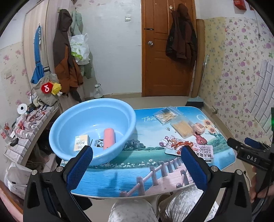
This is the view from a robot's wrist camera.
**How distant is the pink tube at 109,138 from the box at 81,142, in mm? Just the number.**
93

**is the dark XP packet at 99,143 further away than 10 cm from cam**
yes

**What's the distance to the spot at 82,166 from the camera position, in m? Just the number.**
0.077

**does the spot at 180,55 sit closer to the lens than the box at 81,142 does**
no

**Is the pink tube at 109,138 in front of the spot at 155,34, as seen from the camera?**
yes

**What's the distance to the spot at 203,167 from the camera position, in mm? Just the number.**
62

